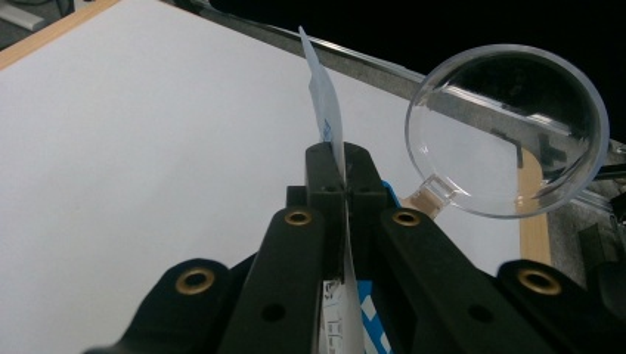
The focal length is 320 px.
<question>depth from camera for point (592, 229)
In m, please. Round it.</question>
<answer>About 1.24 m from the camera.</answer>
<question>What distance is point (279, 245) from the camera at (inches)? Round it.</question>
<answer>3 in or so.</answer>
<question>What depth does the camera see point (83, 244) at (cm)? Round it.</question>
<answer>Somewhere near 22 cm.</answer>
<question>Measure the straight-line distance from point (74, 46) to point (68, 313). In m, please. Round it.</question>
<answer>They're about 0.27 m apart.</answer>
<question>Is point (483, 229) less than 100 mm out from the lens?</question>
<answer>No.</answer>
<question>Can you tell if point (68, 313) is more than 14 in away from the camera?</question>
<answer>No.</answer>
